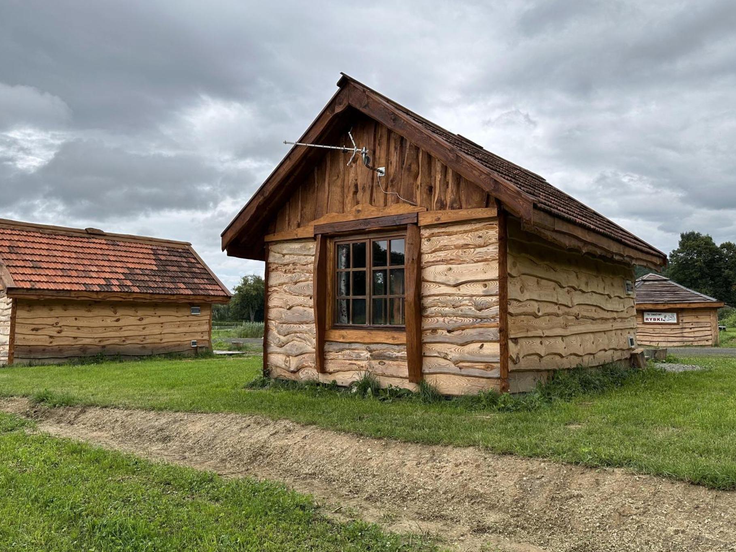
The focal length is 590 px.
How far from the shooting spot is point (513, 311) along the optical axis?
8.02 meters

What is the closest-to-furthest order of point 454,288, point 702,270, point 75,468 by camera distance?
point 75,468 < point 454,288 < point 702,270

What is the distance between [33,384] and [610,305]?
11452 millimetres

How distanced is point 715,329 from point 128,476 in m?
24.6

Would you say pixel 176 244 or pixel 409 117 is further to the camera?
pixel 176 244

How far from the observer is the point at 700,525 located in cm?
395

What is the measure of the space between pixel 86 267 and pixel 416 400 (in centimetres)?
1371

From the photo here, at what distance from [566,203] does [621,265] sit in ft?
7.37

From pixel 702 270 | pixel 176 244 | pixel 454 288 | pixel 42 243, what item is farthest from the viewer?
pixel 702 270

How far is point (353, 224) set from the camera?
9.45 m

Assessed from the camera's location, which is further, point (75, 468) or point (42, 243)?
point (42, 243)

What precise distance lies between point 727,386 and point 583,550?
6.68 m

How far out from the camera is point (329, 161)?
10072mm

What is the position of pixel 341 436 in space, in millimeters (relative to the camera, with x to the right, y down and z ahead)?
(-291, 1783, 6530)

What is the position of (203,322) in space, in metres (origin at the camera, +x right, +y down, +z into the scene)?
(-5.72, 1.61, 20.39)

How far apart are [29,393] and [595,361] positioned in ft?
33.0

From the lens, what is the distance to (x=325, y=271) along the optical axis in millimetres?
9796

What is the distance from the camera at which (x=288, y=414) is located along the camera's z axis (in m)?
7.66

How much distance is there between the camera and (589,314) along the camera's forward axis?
10.2 meters

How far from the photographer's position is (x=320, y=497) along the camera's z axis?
201 inches

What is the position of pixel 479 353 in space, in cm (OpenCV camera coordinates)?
(152, 105, 801)

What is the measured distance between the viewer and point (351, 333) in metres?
9.39
